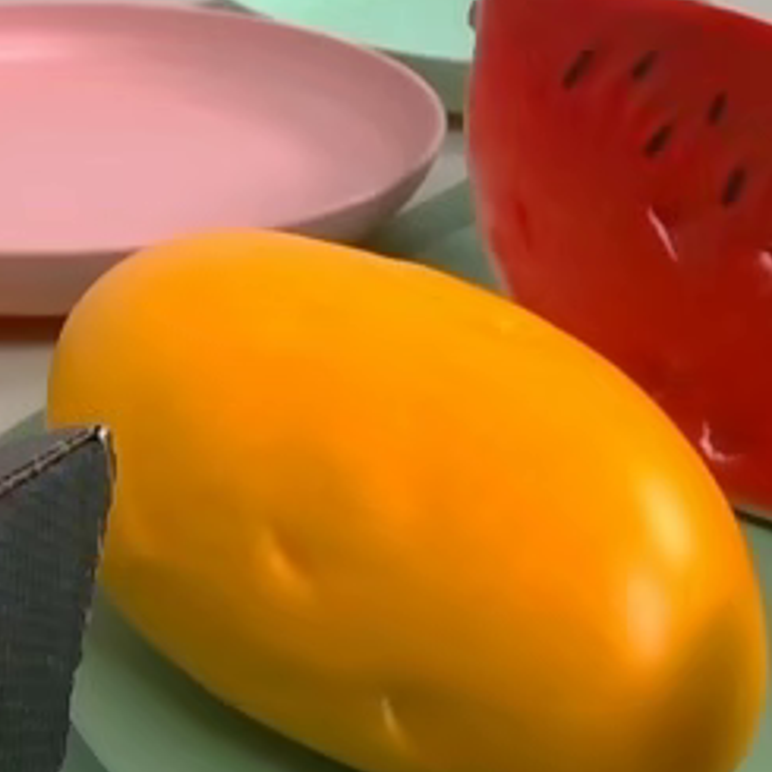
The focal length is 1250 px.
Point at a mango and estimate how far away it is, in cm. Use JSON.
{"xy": [414, 527], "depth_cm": 12.5}
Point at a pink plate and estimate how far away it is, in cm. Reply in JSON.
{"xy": [184, 118], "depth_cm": 36.7}
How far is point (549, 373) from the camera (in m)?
0.143
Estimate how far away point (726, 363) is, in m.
0.189
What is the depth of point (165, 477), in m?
0.140
